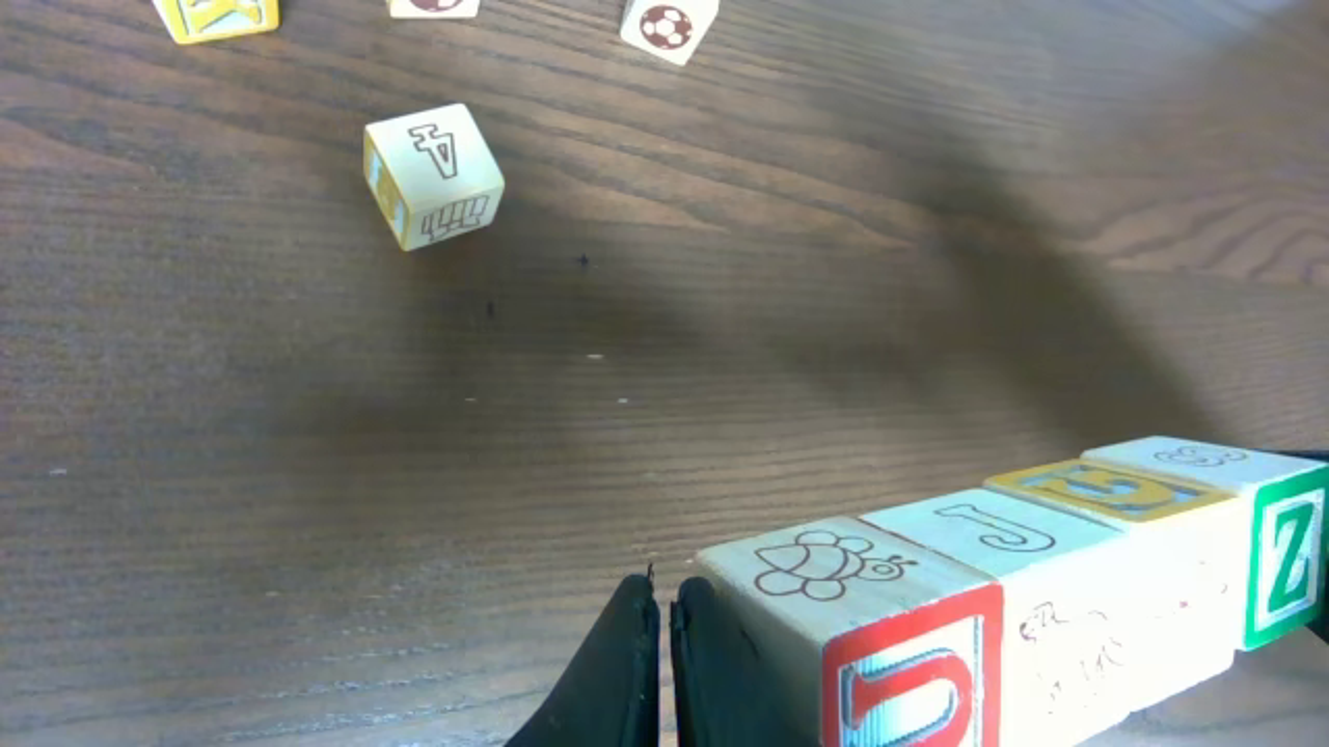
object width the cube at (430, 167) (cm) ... 3.7
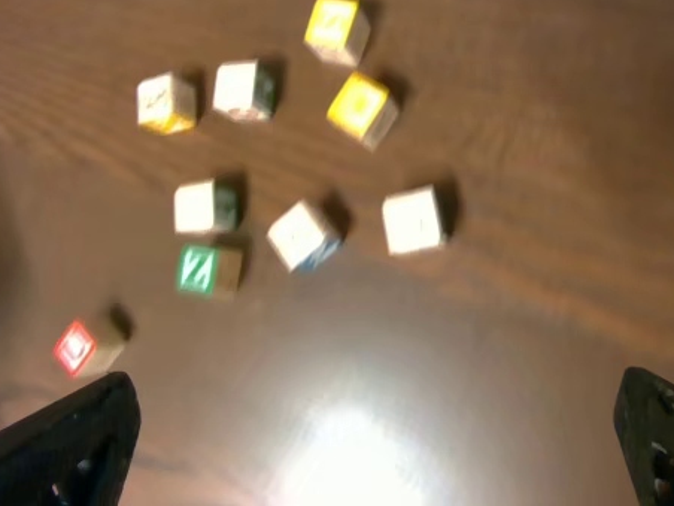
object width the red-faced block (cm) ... 4.0
